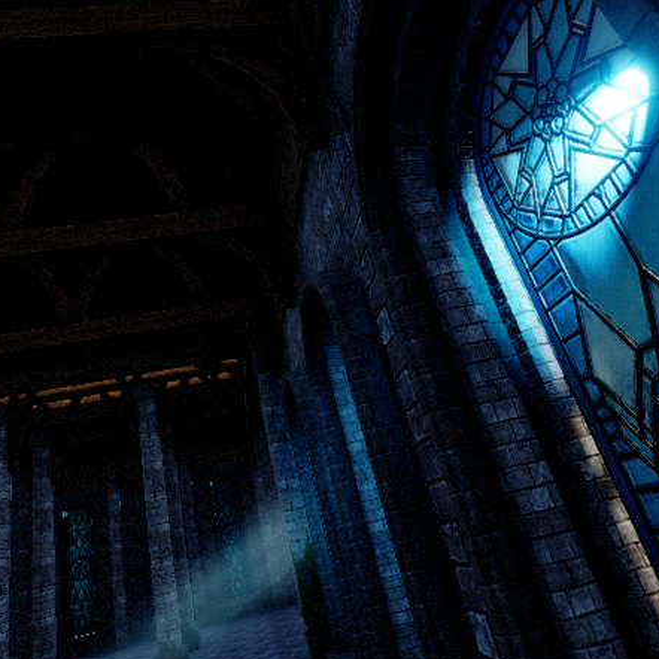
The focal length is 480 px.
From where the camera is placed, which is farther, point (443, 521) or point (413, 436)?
point (413, 436)

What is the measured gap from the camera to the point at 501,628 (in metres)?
2.11

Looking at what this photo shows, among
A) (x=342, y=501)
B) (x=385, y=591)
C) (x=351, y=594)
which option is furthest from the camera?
(x=351, y=594)

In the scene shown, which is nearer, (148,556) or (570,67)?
(570,67)

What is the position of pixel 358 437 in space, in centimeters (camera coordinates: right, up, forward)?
(30, -119, 526)

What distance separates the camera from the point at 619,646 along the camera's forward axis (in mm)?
2015

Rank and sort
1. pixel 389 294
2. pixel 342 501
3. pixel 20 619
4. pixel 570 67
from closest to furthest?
pixel 570 67, pixel 389 294, pixel 342 501, pixel 20 619

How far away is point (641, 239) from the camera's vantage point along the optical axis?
6.36 feet

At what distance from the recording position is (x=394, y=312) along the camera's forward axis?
8.84ft

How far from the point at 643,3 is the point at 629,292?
4.03ft

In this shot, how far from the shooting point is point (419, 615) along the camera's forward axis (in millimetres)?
3188

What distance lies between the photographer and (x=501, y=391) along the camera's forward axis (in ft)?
7.92

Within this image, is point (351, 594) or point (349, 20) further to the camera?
point (351, 594)

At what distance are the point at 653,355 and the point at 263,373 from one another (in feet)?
29.3

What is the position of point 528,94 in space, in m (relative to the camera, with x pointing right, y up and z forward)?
(0.95, 1.13, 2.40)

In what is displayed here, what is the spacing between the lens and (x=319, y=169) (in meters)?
4.74

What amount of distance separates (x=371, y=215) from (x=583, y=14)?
1300 millimetres

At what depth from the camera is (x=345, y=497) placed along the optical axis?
5.10m

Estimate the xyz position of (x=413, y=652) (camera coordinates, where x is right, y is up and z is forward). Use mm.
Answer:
(768, -3012, 4488)

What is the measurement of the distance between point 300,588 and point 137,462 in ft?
44.4

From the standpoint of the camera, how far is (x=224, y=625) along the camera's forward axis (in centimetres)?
1700

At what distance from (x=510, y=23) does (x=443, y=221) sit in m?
0.99

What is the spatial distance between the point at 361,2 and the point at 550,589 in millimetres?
2882
